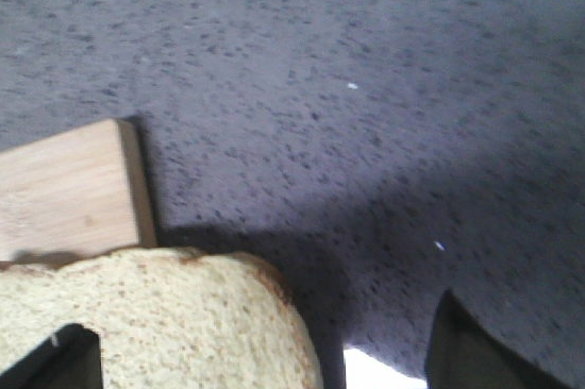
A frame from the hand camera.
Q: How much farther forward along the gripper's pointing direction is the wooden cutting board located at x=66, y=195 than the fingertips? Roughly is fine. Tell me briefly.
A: 129mm more.
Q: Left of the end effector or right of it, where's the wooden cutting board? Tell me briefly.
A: Left, I think.
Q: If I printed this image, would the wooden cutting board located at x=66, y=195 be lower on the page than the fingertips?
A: No.
